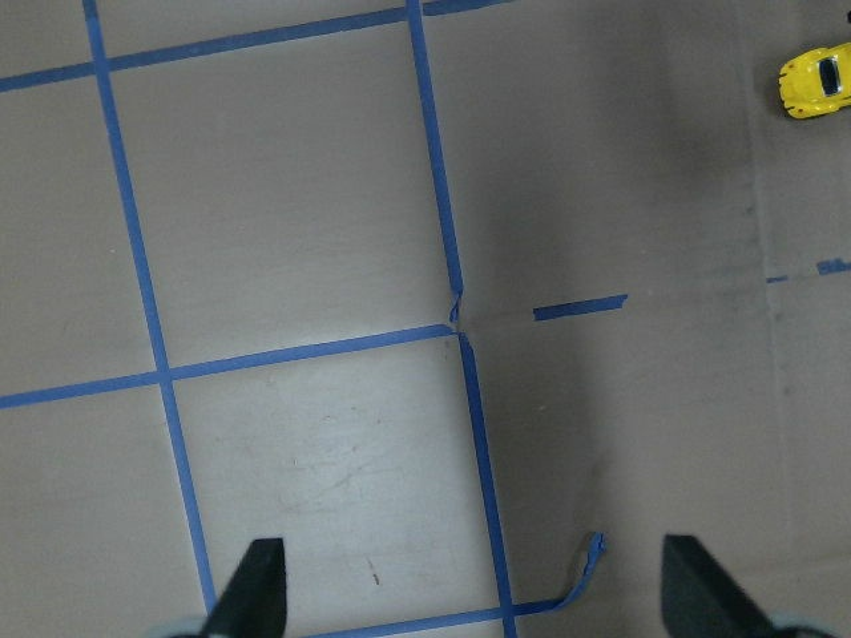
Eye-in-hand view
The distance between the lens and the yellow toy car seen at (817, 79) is 16.9 in.
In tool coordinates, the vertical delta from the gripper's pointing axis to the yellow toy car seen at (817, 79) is 7.8 in up.
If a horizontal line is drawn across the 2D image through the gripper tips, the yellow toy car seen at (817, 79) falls above it.
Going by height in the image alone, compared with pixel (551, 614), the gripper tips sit higher.
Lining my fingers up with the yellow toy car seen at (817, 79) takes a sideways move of 10.2 in to the right.
